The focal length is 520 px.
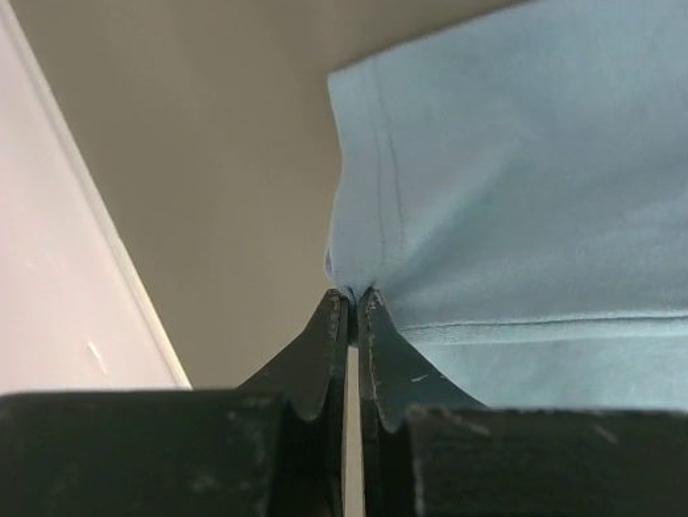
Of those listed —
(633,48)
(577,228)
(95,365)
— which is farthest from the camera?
(95,365)

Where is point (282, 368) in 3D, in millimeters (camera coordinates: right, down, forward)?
(-11, 19, 90)

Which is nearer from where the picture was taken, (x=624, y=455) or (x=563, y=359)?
(x=624, y=455)

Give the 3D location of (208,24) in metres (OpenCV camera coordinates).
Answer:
(-0.068, -0.118, 0.255)

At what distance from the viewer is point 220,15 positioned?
25.1 cm

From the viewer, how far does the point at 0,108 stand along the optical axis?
34.5 cm

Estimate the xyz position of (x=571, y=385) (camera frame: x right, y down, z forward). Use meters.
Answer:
(0.105, 0.059, 0.238)

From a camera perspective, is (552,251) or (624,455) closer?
(624,455)

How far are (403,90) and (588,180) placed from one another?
87mm

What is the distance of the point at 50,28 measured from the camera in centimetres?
29.2

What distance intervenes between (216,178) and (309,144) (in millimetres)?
63

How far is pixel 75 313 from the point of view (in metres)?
0.369

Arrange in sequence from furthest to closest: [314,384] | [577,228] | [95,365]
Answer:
1. [95,365]
2. [577,228]
3. [314,384]

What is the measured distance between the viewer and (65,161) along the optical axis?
372 millimetres

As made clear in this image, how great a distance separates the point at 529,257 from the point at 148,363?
1.041 feet

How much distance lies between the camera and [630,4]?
18.6 cm

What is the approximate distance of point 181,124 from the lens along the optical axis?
284mm

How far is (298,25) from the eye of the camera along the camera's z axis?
239mm

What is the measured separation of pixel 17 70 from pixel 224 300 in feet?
0.731

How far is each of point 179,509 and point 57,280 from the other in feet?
1.251

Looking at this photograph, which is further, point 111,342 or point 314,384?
point 111,342

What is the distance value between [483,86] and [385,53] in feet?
0.153

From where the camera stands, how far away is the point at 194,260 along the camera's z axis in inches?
12.55
